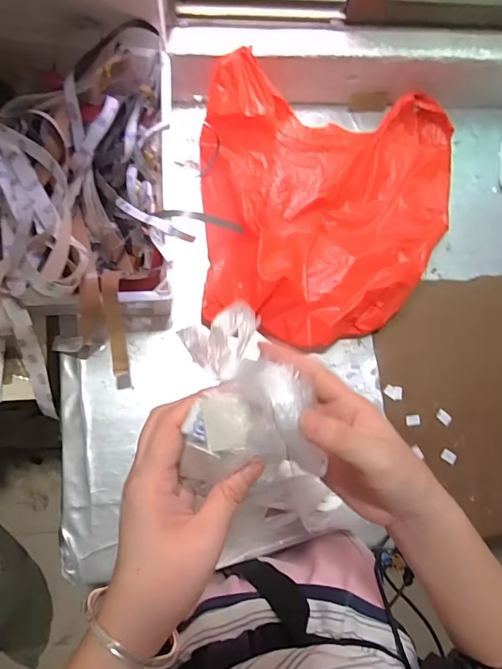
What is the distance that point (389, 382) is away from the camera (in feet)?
2.516

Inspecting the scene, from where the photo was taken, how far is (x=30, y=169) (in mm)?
604

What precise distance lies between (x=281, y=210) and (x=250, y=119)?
0.146 meters

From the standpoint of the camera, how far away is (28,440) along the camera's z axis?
1.360 m

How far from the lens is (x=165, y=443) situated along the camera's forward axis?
0.813 ft

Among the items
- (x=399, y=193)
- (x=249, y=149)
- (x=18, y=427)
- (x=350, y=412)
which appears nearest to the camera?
(x=350, y=412)

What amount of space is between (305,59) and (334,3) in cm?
9.8

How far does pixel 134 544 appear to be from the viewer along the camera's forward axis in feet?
0.778

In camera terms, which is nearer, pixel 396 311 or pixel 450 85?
pixel 396 311

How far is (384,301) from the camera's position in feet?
2.378

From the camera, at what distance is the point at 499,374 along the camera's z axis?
30.59 inches

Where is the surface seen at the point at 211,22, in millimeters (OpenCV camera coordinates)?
(-62, -492, 713)

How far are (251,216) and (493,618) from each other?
1.840 ft

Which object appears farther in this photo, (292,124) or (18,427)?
(18,427)

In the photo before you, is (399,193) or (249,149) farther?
(399,193)

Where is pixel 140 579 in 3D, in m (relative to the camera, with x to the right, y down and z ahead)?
(-0.059, 0.132, 0.230)

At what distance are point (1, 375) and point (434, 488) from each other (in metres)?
0.646

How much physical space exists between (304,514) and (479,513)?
397 millimetres

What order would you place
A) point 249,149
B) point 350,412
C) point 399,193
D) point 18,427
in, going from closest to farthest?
point 350,412
point 249,149
point 399,193
point 18,427

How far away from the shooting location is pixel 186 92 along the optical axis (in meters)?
0.777

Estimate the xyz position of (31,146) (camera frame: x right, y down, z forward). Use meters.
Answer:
(-0.287, -0.245, 0.582)

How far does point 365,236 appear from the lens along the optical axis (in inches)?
30.12

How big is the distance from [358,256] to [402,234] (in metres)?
0.089
